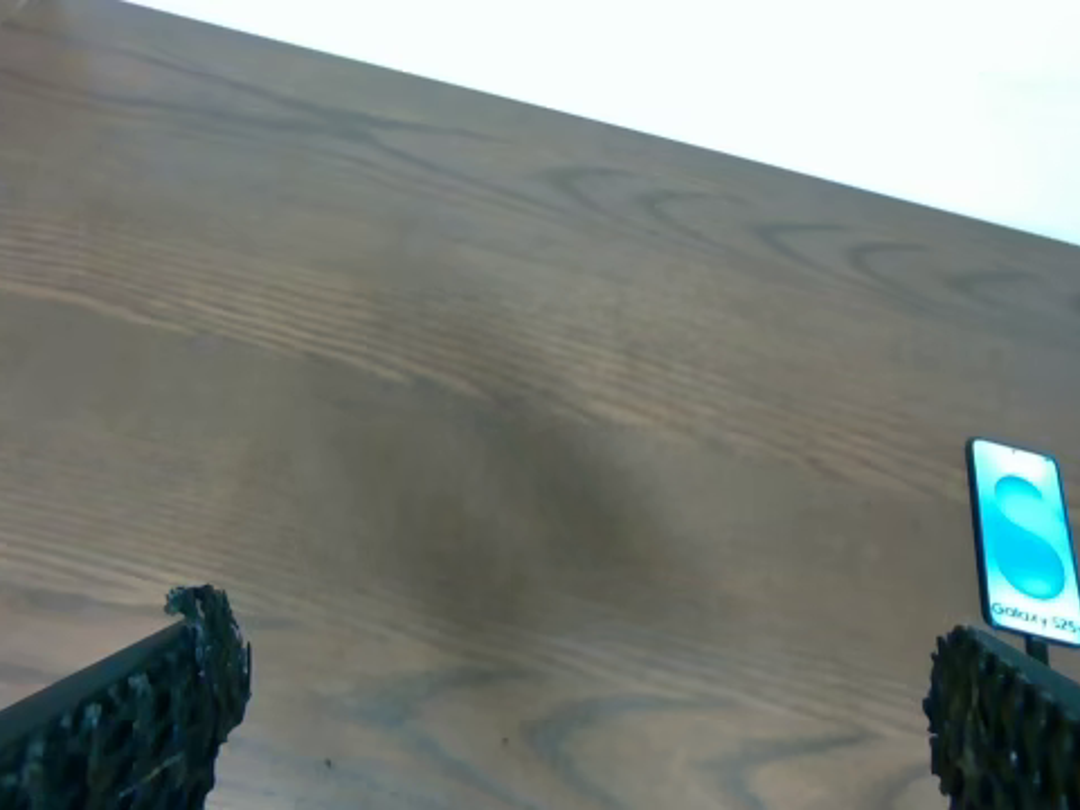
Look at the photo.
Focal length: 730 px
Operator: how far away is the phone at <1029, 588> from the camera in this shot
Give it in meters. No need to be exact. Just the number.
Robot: 0.52
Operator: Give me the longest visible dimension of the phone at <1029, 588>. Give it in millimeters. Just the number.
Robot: 151
